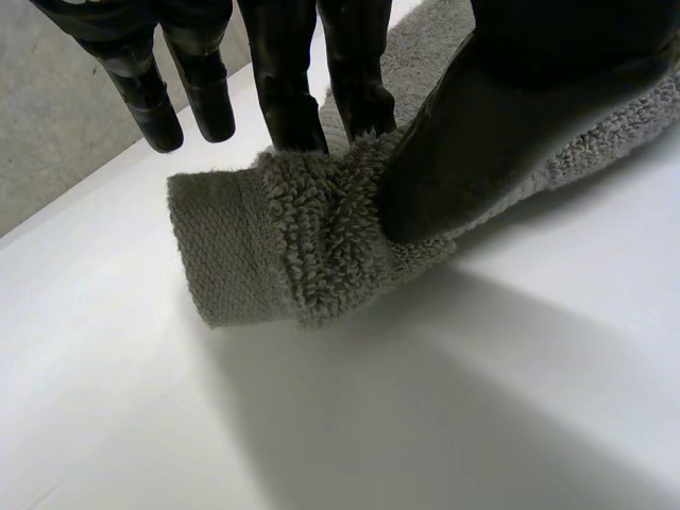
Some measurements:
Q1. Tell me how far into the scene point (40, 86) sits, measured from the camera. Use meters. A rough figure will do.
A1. around 0.53 meters

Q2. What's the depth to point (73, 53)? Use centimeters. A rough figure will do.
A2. around 54 centimeters

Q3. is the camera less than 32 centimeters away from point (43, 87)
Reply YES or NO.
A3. NO

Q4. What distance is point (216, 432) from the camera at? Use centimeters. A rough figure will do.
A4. around 16 centimeters

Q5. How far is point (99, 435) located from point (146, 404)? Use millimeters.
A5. around 25 millimeters

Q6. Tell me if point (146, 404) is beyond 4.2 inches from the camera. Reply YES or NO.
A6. YES

